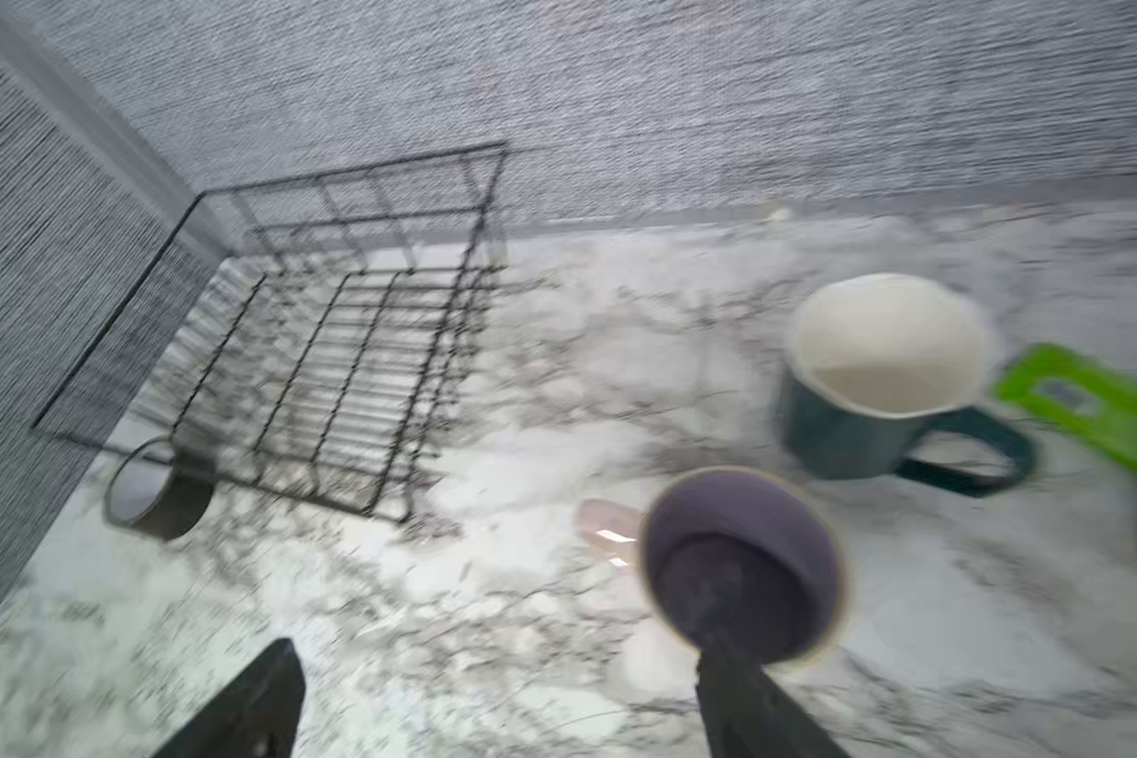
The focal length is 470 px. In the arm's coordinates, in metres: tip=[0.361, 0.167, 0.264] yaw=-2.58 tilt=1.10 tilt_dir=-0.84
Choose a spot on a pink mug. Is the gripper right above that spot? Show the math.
Pink mug: at (745, 569)
Where the gripper would land: (628, 725)
Gap right in the image ≈ 0.087 m
Gap up in the image ≈ 0.080 m
Image right, in the arm's axes = (cos(yaw), sin(yaw)) = (cos(-2.58), sin(-2.58)) = (-0.846, -0.533)
Image up, in the arm's axes = (-sin(yaw), cos(yaw)) = (0.533, -0.846)
Move = gap right * image right + gap up * image up = 0.087 * (-0.846, -0.533) + 0.080 * (0.533, -0.846) = (-0.031, -0.114) m
Goal = tip + move = (0.361, 0.167) + (-0.031, -0.114) = (0.330, 0.053) m
Distance to move = sqrt((-0.031)^2 + (-0.114)^2) = 0.118 m
Lined up (within 0.02 m)? 0.118 >= 0.02, so no
